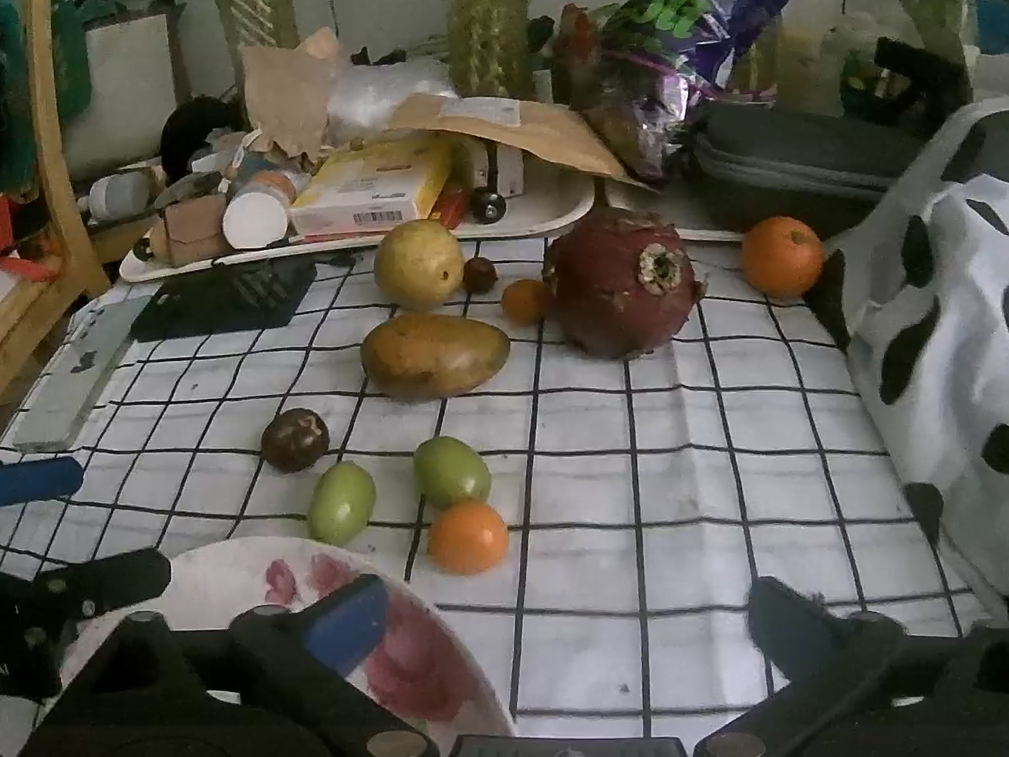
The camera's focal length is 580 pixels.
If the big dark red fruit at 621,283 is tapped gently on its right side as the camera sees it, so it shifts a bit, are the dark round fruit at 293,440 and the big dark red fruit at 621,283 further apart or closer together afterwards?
Closer together
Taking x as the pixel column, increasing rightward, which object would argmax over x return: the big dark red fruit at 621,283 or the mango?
The big dark red fruit
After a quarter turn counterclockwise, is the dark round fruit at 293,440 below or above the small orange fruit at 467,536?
Below
